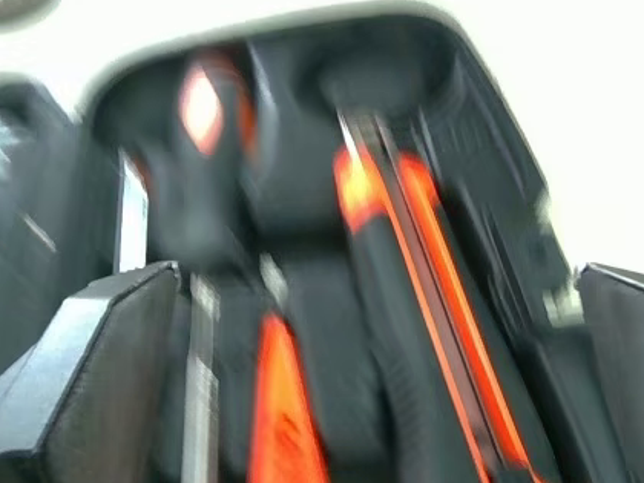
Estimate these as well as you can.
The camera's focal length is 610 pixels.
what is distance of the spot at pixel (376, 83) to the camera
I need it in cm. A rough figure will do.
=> 22 cm from the camera.
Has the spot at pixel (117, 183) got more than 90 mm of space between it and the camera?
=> yes
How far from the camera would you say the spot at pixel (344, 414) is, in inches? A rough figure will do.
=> Looks like 6 in.
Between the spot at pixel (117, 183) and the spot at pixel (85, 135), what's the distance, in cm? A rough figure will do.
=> Somewhere around 2 cm.
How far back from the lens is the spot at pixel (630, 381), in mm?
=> About 84 mm from the camera.
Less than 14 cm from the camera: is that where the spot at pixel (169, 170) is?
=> no
